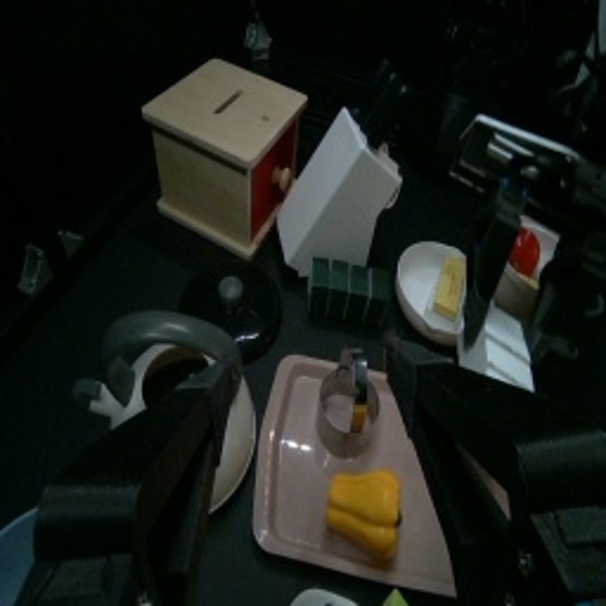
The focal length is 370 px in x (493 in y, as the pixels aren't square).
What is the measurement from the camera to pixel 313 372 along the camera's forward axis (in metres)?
0.40

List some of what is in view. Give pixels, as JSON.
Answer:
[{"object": "metal cup", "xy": [349, 403]}]

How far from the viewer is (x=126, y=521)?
55 millimetres

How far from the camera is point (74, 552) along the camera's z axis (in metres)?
0.06
